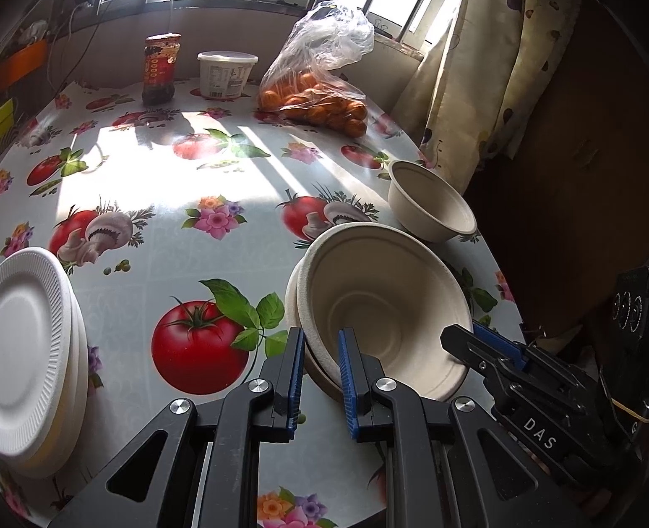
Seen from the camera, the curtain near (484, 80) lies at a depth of 38.9 cm.
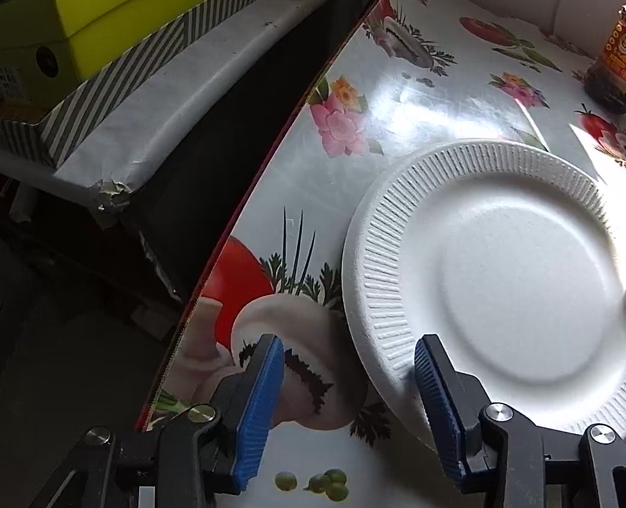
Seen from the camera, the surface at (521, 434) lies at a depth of 6.3 cm.
